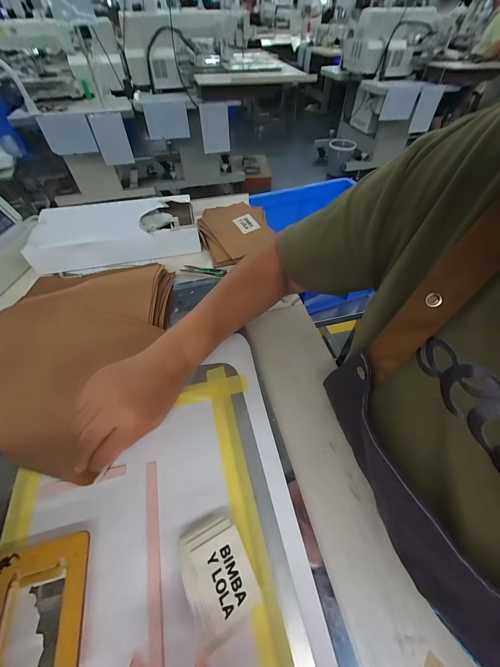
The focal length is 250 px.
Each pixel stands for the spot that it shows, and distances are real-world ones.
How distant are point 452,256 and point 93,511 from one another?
378 mm

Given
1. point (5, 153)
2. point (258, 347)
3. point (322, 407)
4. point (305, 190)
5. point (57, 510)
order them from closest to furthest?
point (57, 510) → point (322, 407) → point (258, 347) → point (305, 190) → point (5, 153)

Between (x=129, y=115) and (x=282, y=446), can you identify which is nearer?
(x=282, y=446)

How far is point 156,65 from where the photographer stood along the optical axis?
5.943 feet

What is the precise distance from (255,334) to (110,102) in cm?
249.9

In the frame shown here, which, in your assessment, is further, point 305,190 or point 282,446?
point 305,190

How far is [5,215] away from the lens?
0.479 m

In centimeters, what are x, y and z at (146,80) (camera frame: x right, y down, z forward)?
(-79.3, -192.6, 194.4)

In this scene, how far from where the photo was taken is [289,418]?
0.313 metres

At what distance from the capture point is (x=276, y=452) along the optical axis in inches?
11.13

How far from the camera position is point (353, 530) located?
0.842 feet

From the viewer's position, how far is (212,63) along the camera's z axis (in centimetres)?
194.7

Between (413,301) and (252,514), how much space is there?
24.3 centimetres

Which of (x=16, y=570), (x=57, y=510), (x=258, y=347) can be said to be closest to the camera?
(x=16, y=570)

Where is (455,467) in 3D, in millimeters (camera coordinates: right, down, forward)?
(142, 93, 177)

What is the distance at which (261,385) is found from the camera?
13.15 inches

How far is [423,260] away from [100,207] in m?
0.607

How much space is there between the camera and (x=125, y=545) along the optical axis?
0.233m

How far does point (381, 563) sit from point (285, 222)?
2.874 feet

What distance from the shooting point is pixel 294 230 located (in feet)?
1.097

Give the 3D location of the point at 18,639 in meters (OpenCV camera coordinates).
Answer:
(-0.180, 0.238, 0.198)

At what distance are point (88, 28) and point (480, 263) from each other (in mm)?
2613

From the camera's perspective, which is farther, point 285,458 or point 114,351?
point 114,351
